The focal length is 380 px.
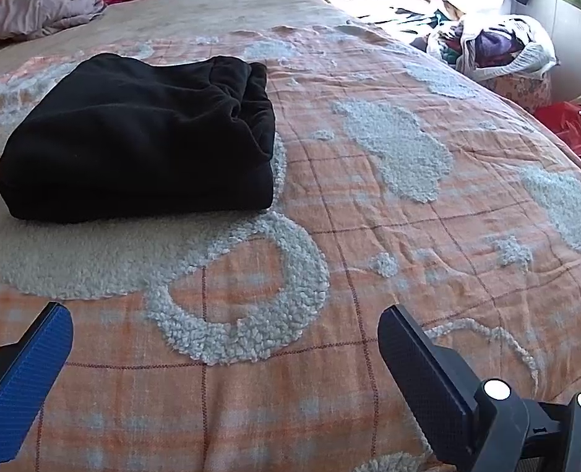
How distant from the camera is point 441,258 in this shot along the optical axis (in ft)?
0.711

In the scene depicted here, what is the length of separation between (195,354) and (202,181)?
0.107 m

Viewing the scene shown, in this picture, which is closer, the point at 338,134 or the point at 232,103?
the point at 232,103

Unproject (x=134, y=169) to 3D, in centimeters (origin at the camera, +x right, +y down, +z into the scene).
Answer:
(-9.7, -4.1, 22.0)

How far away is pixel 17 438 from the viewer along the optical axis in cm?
6.1

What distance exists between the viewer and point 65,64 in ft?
1.725

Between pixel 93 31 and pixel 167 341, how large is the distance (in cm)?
99.6

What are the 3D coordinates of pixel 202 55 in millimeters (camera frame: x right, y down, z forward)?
(-126, -269, 511)

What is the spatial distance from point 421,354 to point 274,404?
94mm

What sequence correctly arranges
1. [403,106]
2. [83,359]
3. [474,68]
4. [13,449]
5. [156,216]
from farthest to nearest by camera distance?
[474,68], [403,106], [156,216], [83,359], [13,449]

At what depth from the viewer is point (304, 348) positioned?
0.592ft

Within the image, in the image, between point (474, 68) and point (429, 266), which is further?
point (474, 68)

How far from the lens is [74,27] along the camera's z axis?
955 mm

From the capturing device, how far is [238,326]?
0.189 m

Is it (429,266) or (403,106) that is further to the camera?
(403,106)

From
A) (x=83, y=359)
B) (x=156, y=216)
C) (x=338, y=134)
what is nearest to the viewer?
(x=83, y=359)

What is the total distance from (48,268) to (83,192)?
2.20 inches

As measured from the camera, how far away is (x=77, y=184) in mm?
216

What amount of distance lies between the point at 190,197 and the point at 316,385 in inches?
5.46

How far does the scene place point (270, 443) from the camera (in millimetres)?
146

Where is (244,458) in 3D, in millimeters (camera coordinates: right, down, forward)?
(-16, 95, 141)

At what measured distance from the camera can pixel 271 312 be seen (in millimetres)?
195

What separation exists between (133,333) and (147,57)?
509mm
